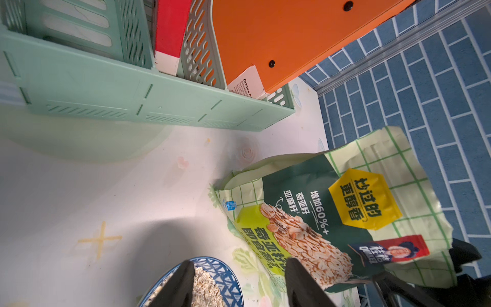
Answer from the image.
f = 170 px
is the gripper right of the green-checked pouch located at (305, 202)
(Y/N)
N
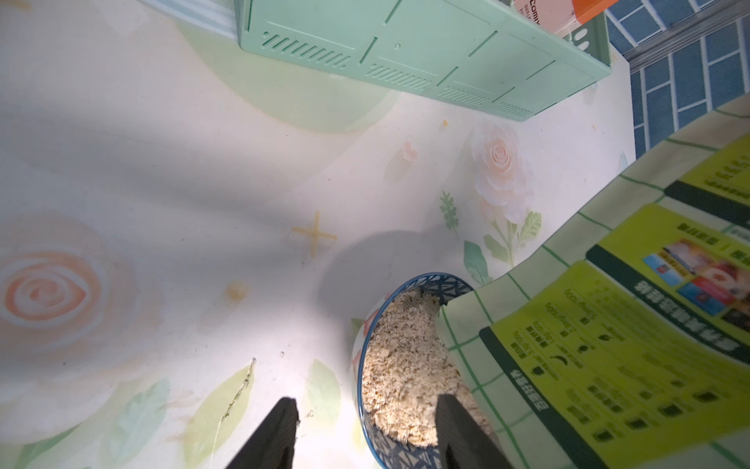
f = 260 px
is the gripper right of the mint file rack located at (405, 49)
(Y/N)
N
